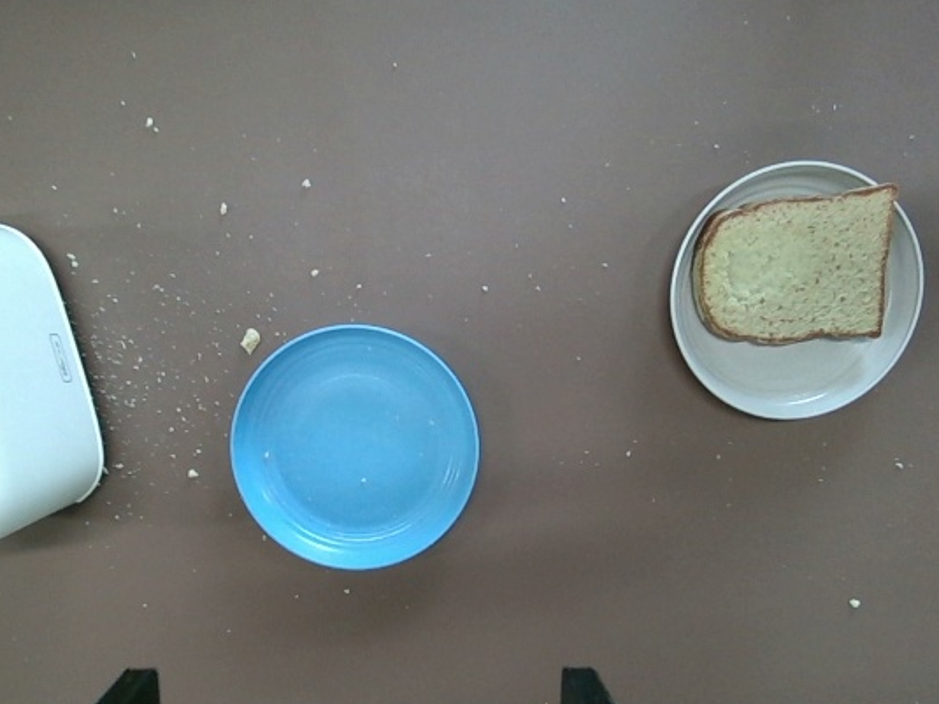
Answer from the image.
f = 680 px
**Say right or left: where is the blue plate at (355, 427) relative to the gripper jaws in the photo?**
Left.

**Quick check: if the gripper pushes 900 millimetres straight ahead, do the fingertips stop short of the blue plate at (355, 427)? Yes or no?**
No.

